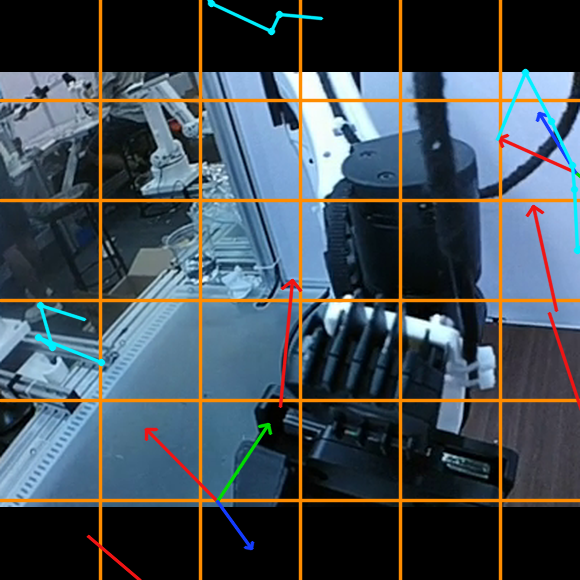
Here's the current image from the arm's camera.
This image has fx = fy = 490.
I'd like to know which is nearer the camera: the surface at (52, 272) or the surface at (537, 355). The surface at (537, 355)
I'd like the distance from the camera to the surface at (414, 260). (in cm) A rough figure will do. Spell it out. Nineteen centimetres
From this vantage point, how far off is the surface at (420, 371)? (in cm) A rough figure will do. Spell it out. Eleven centimetres
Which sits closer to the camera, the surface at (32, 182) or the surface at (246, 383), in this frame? The surface at (246, 383)
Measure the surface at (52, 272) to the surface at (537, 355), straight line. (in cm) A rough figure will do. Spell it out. Two hundred ninety-eight centimetres
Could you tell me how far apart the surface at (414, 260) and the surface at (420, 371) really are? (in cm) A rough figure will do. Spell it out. Eight centimetres
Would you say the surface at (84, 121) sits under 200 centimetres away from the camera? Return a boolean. False
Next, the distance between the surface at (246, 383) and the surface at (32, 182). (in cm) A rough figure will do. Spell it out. Two hundred seventy-three centimetres
